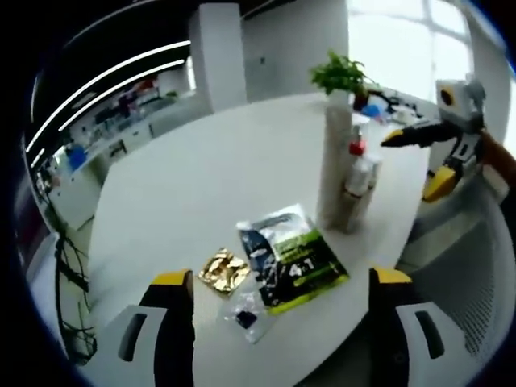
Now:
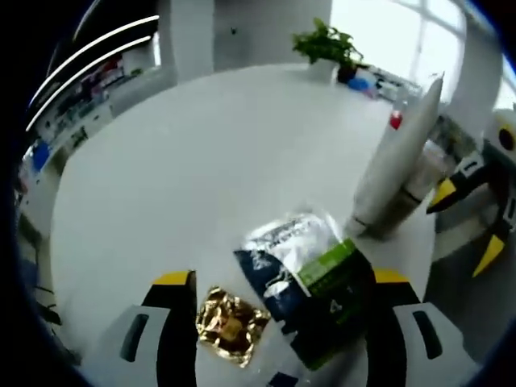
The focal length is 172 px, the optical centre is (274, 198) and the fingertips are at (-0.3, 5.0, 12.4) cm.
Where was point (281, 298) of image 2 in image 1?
[260, 259]
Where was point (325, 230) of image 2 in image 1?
[300, 222]
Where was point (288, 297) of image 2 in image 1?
[264, 258]
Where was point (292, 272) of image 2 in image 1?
[270, 245]
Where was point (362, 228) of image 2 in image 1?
[324, 220]
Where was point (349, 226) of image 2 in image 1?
[317, 220]
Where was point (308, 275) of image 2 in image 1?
[281, 248]
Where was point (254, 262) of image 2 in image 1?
[248, 237]
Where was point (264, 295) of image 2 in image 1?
[250, 255]
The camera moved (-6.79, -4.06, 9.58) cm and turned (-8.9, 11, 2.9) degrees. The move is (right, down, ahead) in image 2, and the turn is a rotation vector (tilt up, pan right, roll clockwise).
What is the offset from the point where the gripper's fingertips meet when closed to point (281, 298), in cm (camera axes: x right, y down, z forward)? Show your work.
In image 1: (260, 259)
Lens distortion: too large to triangulate
Depth by eye ≈ 13.7 cm
Right of the camera ≈ 0.6 cm
Down from the camera ≈ 9.1 cm
Offset = (right, down, depth) - fingertips = (0.6, 9.1, 13.7) - (-0.3, 5.0, 12.4) = (0.9, 4.1, 1.3) cm
If I closed now, would that point be between the fingertips? no
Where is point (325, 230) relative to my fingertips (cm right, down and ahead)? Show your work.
In image 1: (300, 222)
Lens distortion: small
Corrected for the turn = (300, 222) rotated by (8.9, -11, -2.9) degrees = (267, 194)
Shift in x = 267 - 325 = -58 px
Pixels from centre = 267 - 274 = -7 px
Depth = (focal length × move right - pixels from centre × move ahead) / shift = (172 × (-6.79) - (-7) × 9.58) / (-58) = (-1167.88 - (-67.06)) / (-58) = -1100.82 / (-58) = 19.0 cm
Right of the camera ≈ 5.8 cm
Down from the camera ≈ 3.8 cm
Offset = (right, down, depth) - fingertips = (5.8, 3.8, 19.0) - (-0.3, 5.0, 12.4) = (6.1, -1.2, 6.6) cm
If I closed now, would that point be between the fingertips? no
